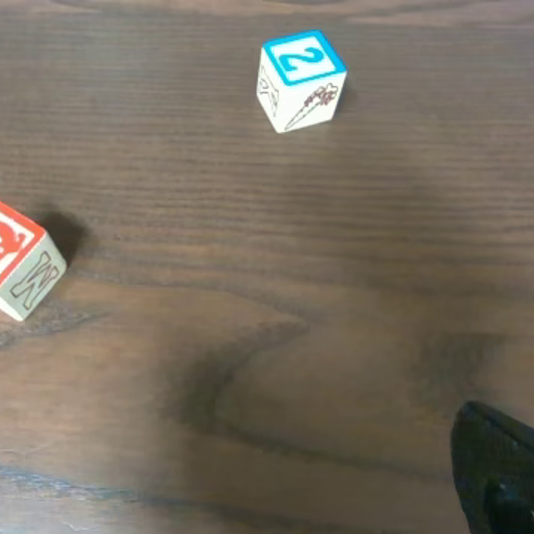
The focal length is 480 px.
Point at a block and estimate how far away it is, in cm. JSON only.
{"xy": [301, 71], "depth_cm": 20.8}
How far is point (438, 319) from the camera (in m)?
0.191
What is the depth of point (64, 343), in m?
0.187
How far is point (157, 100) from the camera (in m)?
0.241
